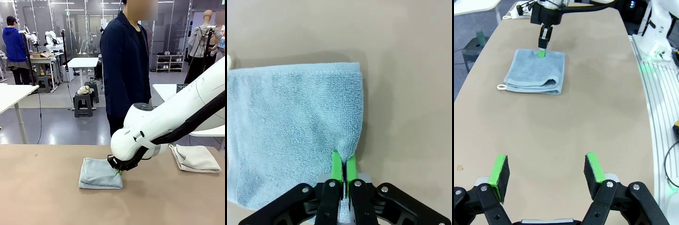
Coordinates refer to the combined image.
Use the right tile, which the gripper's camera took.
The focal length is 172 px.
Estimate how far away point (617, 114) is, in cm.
45.7
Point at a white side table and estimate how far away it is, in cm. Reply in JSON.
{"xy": [471, 4], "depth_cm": 91.9}
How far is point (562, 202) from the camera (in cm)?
34.7
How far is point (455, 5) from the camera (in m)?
0.96
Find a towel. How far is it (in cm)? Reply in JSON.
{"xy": [535, 72], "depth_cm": 53.9}
